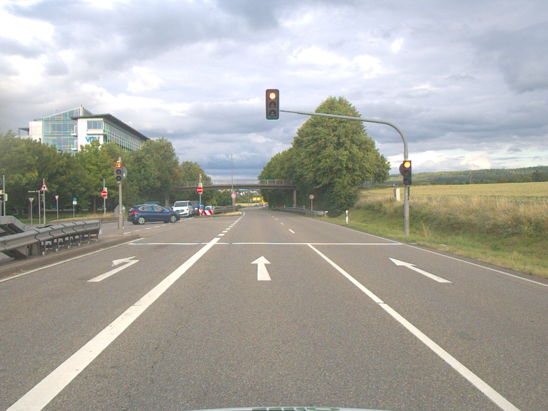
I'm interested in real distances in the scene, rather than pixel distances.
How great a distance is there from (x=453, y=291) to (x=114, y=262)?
844cm

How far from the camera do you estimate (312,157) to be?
63.5m

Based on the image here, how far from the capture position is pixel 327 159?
6186cm

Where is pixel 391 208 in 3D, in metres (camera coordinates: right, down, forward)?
(9.10, 0.18, 43.02)

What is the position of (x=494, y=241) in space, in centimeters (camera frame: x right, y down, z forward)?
(885, 140, 2234)

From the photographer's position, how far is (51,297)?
880 cm

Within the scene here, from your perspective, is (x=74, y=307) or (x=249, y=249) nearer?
(x=74, y=307)

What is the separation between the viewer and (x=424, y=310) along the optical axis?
804 cm

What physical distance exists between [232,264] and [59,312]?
6.28m

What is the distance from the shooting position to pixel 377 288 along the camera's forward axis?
9.86 metres

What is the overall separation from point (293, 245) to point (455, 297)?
1095cm

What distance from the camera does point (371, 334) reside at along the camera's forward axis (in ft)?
21.9

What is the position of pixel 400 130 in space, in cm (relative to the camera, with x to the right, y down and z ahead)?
(600, -341, 2633)

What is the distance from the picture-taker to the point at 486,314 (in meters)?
7.63

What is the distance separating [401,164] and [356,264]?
1366 cm

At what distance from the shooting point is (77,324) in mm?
6980

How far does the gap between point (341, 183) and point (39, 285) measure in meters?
53.5

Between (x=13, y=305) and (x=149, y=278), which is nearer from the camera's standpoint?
(x=13, y=305)

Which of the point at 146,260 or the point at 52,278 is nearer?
the point at 52,278

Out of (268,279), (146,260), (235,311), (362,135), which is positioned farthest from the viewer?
(362,135)

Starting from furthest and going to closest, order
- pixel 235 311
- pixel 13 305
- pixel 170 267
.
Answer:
1. pixel 170 267
2. pixel 13 305
3. pixel 235 311

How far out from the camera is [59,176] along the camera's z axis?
2835 inches

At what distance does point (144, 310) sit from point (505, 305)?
534cm
